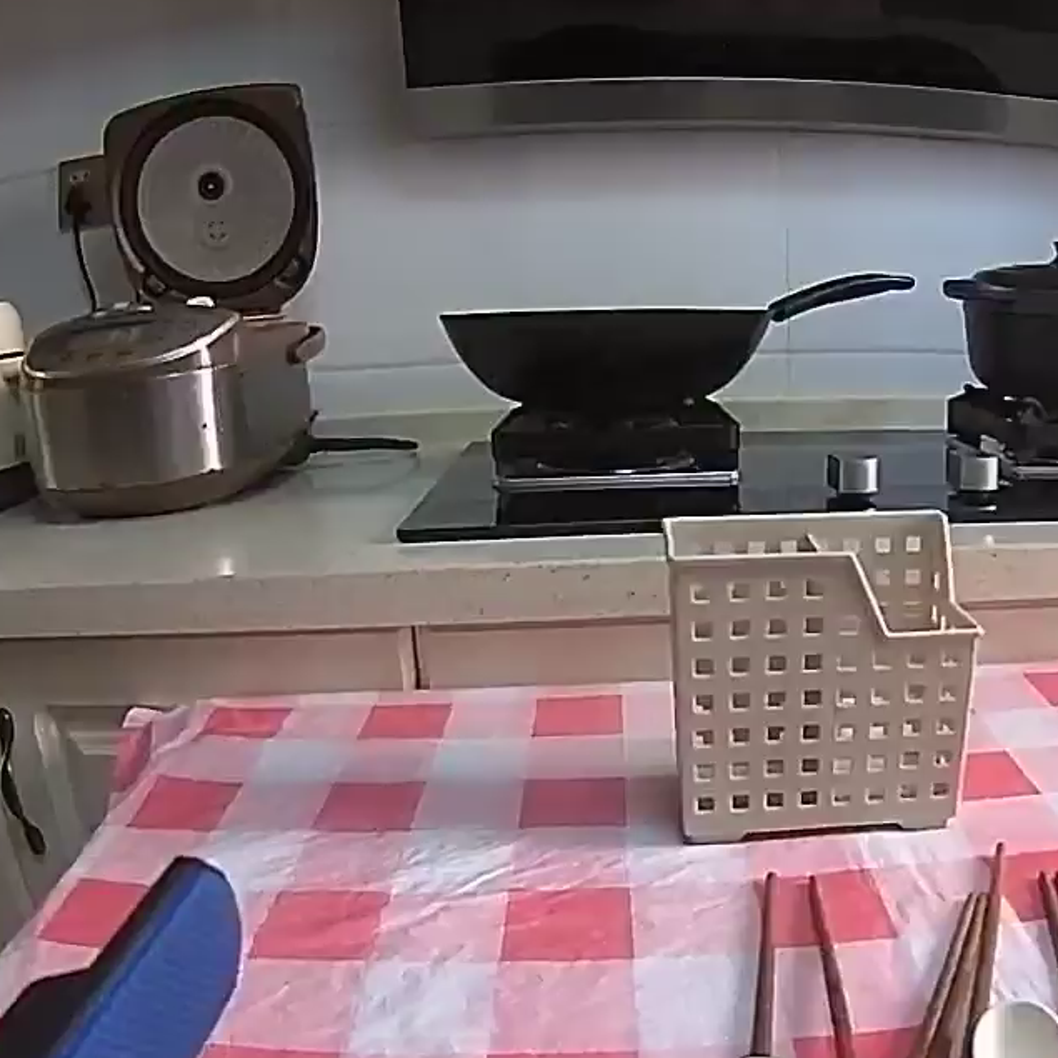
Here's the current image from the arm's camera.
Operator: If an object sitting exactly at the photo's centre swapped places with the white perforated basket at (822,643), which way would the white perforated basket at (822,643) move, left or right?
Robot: left
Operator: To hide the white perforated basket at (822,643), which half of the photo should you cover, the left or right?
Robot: right
